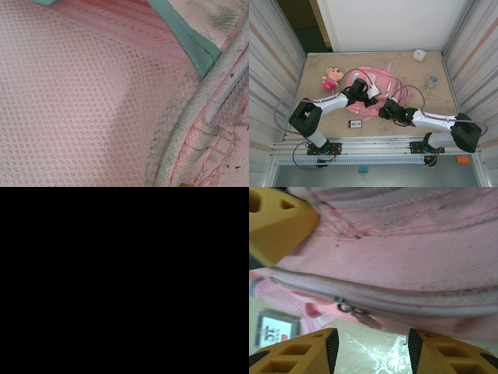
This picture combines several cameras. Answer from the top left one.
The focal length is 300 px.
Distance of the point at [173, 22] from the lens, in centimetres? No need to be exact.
11

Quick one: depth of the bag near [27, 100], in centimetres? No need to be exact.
13

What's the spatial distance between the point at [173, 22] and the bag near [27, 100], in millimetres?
70

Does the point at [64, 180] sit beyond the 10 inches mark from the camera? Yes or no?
No

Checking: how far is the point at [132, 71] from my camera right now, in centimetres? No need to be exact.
14

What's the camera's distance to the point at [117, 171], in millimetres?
119

